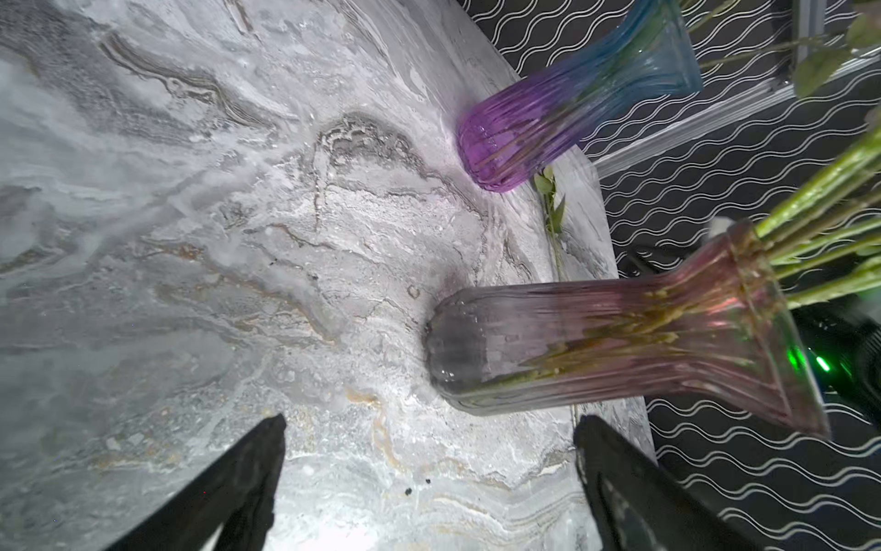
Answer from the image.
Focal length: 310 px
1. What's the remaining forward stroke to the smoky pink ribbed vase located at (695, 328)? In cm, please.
Roughly 5.4 centimeters.
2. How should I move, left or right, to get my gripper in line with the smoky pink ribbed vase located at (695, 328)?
Right!
